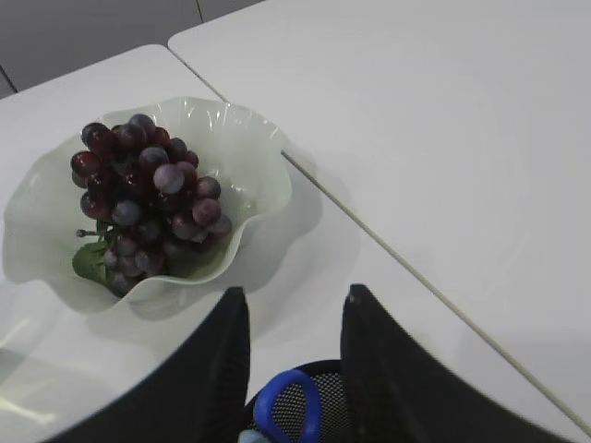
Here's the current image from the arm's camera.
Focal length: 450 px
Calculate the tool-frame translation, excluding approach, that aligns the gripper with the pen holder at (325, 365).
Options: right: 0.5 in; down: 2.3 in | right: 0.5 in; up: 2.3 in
right: 0.5 in; down: 2.3 in
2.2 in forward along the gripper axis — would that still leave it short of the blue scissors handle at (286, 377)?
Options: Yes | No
No
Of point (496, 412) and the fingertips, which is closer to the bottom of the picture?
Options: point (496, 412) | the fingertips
point (496, 412)
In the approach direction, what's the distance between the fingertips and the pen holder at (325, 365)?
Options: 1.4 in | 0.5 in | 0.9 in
1.4 in
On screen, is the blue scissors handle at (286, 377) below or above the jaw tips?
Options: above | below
below
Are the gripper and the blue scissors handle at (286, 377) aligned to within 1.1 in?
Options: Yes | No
No
